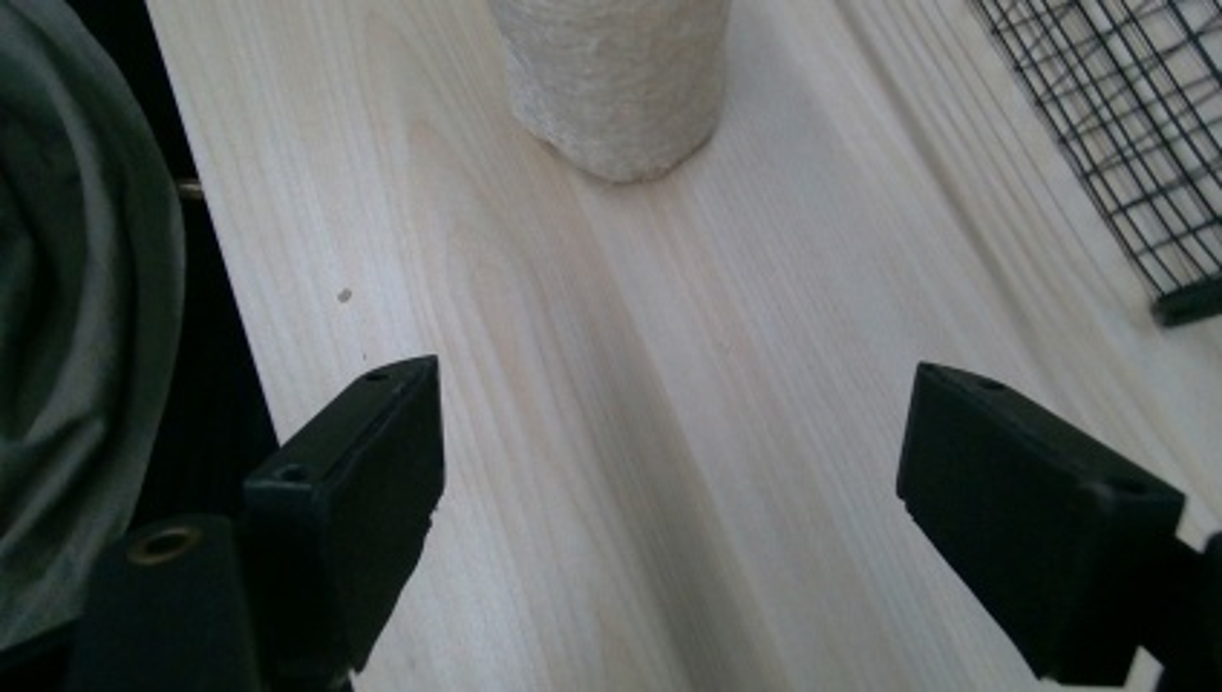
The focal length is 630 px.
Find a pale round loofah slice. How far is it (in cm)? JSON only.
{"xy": [618, 61], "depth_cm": 13.7}
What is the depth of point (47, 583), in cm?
23.6
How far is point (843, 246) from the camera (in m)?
0.183
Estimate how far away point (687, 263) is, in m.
0.184
